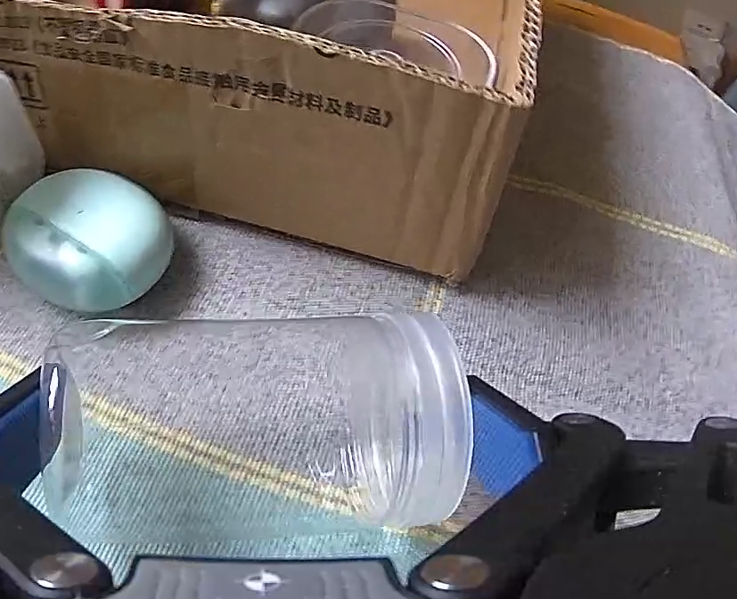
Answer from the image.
Operator: How far is the bed at (624,184) from me, looking through this camera? No need to be exact. Tell me briefly.
Robot: 28 centimetres.
Operator: Where along the depth axis is the cardboard box at (194,121), counting from the camera? No need to be exact. Tell me briefly.
Robot: Maybe 19 centimetres.
Operator: Distance of the spot at (326,488) from the lens? No need to be exact. Tell me briefly.
Robot: Around 18 centimetres.
Operator: how far away is the cardboard box at (194,121) from the bed at (624,184)
No need to be exact. Tell me briefly.
Robot: About 19 centimetres, straight-line.
Operator: Is distance camera to the spot at (543,222) smaller than 10 centimetres? Answer yes or no.
Robot: no
